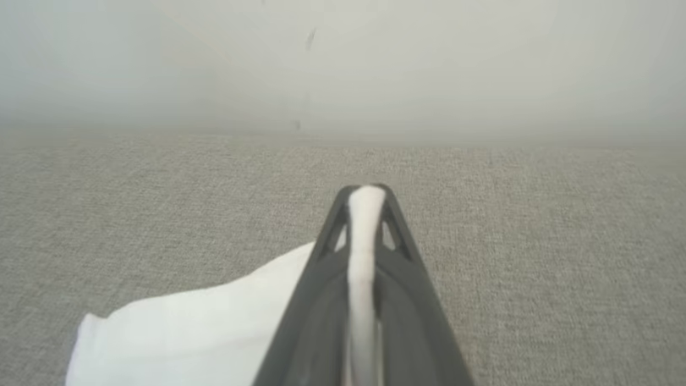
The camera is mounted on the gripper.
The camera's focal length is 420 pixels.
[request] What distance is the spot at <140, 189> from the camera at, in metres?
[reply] 0.216m
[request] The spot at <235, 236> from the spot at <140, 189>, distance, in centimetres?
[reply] 7.0cm
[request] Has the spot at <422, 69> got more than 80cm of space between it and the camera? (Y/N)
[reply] N
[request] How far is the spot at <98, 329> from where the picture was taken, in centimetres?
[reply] 15.2cm
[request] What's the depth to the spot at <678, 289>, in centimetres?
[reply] 12.9cm
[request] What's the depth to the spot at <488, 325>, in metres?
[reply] 0.131m
